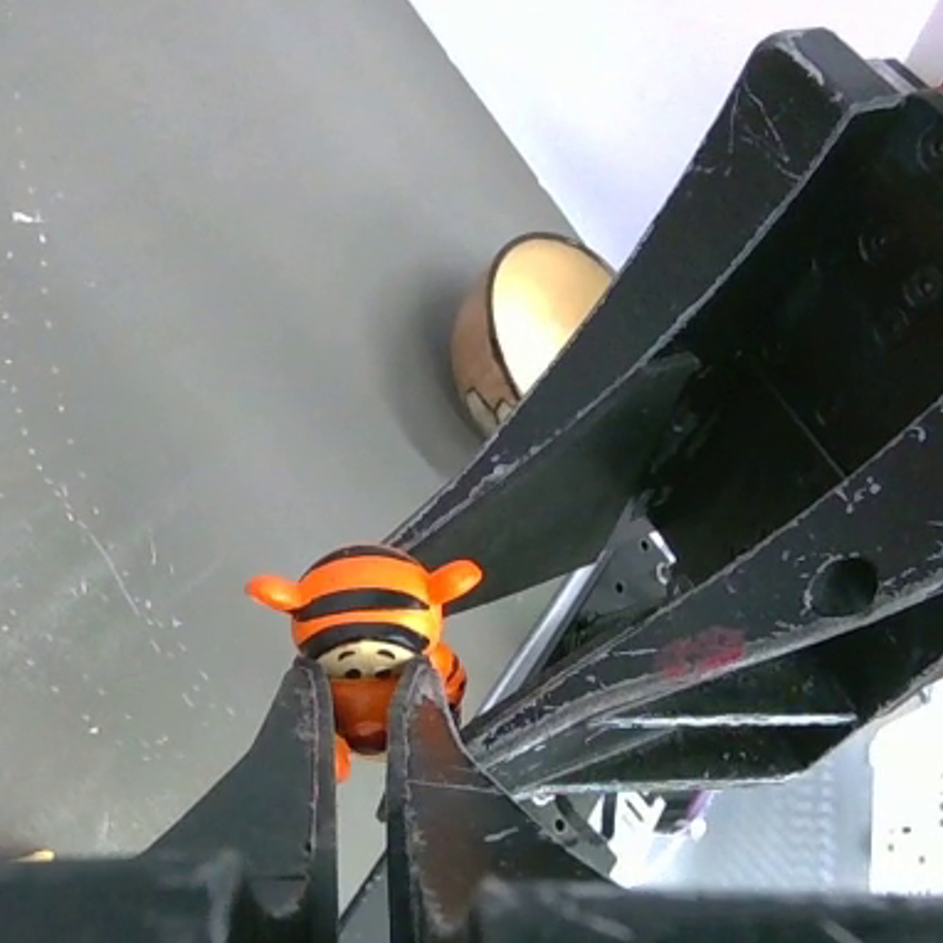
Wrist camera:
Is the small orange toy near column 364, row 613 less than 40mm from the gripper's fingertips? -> Yep.
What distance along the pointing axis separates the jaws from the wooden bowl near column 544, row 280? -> 367mm.
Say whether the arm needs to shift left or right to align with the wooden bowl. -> Right.
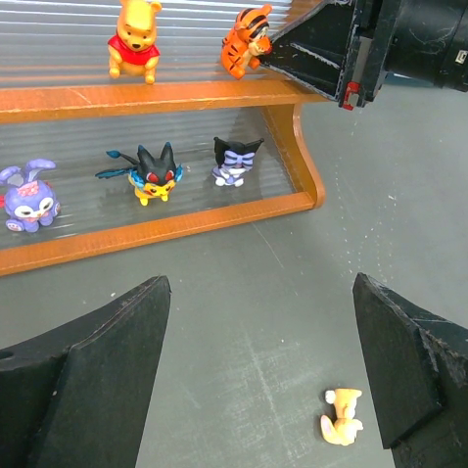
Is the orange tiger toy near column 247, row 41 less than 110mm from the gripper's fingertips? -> Nope.
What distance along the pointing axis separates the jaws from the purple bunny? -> 121mm.
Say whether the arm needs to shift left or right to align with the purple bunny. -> Left.
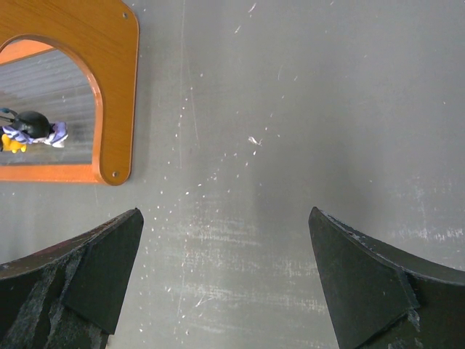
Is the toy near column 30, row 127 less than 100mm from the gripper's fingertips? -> Nope.
